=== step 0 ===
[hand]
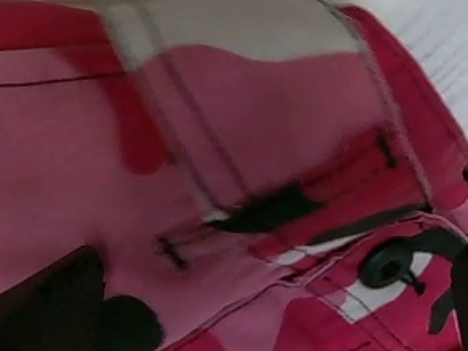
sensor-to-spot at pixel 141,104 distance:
15.4 cm
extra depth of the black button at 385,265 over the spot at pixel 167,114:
3.6 cm
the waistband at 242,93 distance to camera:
15.4 cm
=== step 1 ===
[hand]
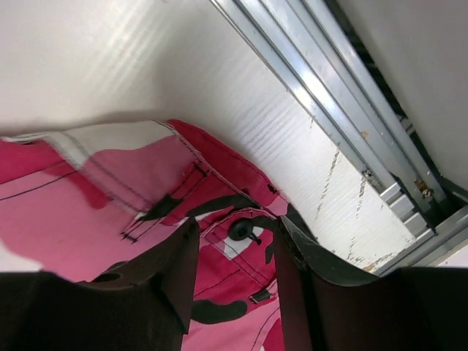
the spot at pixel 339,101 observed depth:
21.9 cm
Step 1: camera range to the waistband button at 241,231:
18.6 cm
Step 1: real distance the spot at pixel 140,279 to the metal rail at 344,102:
20.3 cm
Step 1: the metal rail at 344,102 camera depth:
22.1 cm
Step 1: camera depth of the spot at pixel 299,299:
8.1 cm
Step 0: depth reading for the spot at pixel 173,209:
16.5 cm
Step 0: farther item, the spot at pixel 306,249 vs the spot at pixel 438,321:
the spot at pixel 438,321
